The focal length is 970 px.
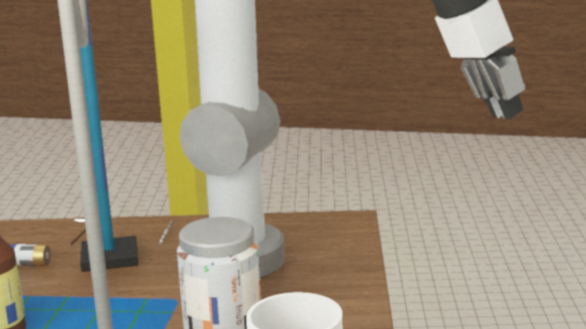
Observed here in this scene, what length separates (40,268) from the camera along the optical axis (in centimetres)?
120.7

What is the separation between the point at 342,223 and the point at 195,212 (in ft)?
4.08

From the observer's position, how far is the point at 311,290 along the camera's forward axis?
111.8 centimetres

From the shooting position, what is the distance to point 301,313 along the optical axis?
3.064 feet

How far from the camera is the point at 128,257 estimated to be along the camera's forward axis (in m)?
1.19

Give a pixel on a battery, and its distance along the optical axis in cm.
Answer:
(32, 254), 120.0 cm

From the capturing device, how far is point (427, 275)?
2796mm

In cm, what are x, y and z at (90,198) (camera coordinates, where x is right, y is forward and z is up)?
(-18.1, 88.0, -3.1)

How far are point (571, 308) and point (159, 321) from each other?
1766 mm

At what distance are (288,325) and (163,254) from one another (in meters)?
0.33

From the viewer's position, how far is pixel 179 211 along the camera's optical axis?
8.223 feet

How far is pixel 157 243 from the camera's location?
49.78 inches

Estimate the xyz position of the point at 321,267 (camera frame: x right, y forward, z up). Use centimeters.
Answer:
(3.4, 117.6, -12.5)

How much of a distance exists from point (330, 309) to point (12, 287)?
0.35 metres

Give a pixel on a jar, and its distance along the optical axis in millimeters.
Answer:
[218,278], 976 millimeters

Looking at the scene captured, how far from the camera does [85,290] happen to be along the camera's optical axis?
114.3 centimetres
